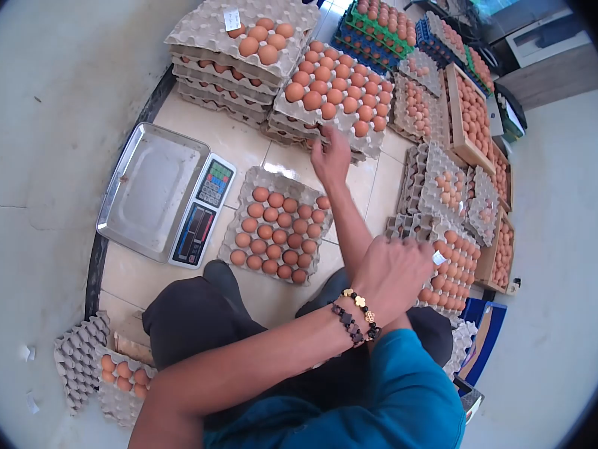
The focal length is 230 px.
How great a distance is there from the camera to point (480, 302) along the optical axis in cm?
83.0

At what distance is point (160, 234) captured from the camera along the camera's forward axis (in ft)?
1.644

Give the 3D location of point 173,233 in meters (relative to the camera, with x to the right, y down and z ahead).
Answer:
(-0.310, 0.023, 0.509)

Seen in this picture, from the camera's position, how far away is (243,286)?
2.101 feet

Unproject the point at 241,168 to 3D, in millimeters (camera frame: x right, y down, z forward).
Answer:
(-174, -171, 667)

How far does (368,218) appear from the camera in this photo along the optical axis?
820mm

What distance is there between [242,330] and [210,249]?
1.388 feet

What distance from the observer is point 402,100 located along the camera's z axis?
0.800m

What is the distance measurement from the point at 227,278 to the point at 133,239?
10.98 inches

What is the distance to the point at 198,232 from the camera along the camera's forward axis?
23.11 inches

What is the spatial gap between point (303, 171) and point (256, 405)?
2.179ft

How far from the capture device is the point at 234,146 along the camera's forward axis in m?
0.661

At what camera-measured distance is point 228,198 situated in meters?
0.648

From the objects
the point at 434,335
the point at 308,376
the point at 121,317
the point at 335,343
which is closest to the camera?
the point at 335,343

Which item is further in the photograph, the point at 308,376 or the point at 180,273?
the point at 180,273

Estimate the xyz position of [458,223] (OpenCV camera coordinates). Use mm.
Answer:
(659, 3, 782)

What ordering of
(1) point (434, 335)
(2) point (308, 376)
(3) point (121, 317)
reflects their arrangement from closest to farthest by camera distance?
(1) point (434, 335) → (2) point (308, 376) → (3) point (121, 317)

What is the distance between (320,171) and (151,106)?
0.545m

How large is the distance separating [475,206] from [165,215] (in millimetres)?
1168

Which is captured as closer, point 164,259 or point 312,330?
point 312,330

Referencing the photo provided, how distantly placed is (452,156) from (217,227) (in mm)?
1034

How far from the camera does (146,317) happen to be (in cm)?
22.4

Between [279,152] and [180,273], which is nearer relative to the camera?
[180,273]
